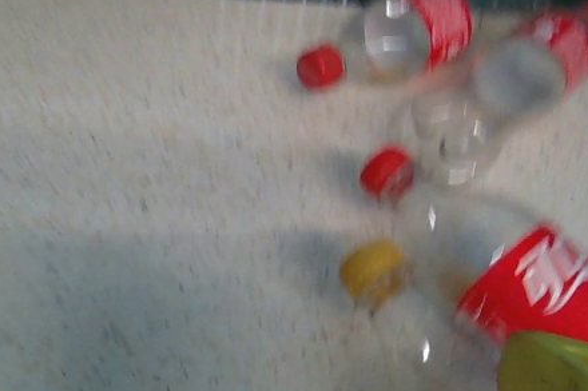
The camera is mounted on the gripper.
**Question:** Treated as a south-up map, would the red cap at pixel (386, 172) lie to the south of the red label at pixel (549, 298)?
**Answer:** Yes.

**Question:** Gripper shoves the red label at pixel (549, 298) sideways, camera view: which way does it go, right or left?
**Answer:** Right.

**Question:** If a scanner moves across this frame left to right, which of the red label at pixel (549, 298) or the red cap at pixel (386, 172) gets scanned earlier?
**Answer:** The red cap.

**Question:** If this photo were placed immediately to the left of another photo, would the red cap at pixel (386, 172) be closer to the join than to this photo's outer edge?
**Answer:** Yes.

**Question:** After mirroring the image left-to-right, on which side of the gripper, right or left, would the yellow cap at pixel (373, 270) sit?
**Answer:** Left.

**Question:** If the image is read out row by row starting from the top, is the yellow cap at pixel (373, 270) reached after the red cap at pixel (386, 172)?
**Answer:** Yes.

